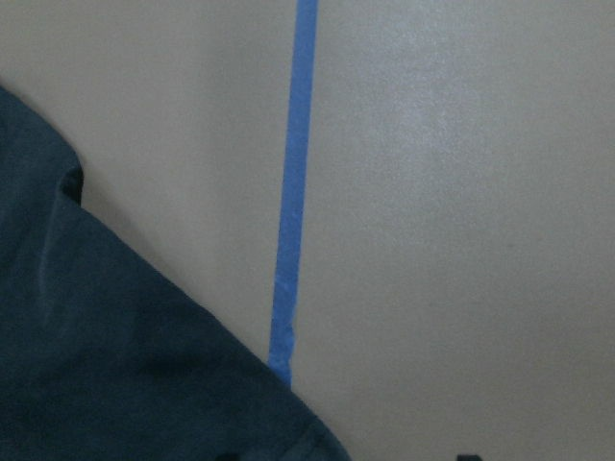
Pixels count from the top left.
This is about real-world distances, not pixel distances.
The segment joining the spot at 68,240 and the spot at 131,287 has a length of 3.8 centimetres.
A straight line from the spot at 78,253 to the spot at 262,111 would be 10.2 centimetres long.
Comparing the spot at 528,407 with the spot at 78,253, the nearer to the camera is the spot at 528,407.
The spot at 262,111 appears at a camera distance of 20.4 centimetres.
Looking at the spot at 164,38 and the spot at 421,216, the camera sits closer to the spot at 421,216.
